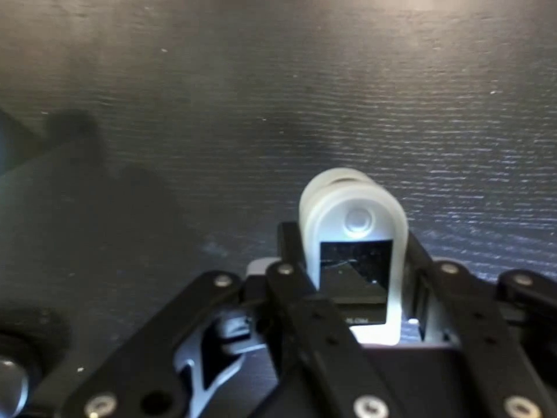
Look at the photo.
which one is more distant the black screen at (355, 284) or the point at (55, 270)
the point at (55, 270)
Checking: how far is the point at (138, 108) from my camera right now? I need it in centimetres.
roughly 28.3 cm
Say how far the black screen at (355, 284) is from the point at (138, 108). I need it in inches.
roughly 8.0 in
